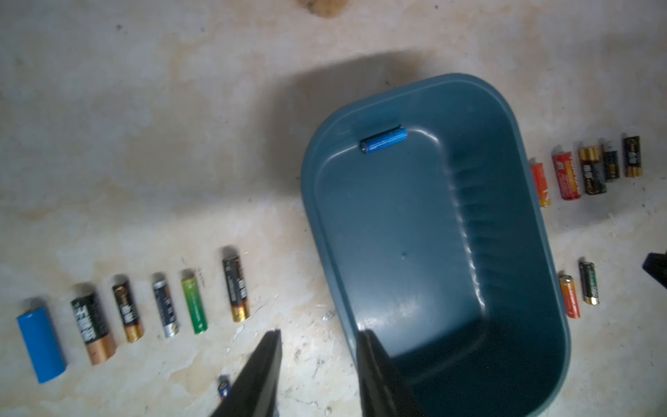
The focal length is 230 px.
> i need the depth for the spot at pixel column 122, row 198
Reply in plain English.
The distance between the lens and the spot at pixel column 122, row 198 is 184 mm.
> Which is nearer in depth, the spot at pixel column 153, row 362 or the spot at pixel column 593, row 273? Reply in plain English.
Of the spot at pixel column 153, row 362 and the spot at pixel column 593, row 273, nearest the camera position is the spot at pixel column 153, row 362.
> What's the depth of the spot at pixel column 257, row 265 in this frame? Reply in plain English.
The range from the camera to the spot at pixel column 257, row 265 is 201 mm.
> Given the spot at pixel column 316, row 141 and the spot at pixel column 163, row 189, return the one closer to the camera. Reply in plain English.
Between the spot at pixel column 316, row 141 and the spot at pixel column 163, row 189, the one closer to the camera is the spot at pixel column 316, row 141.
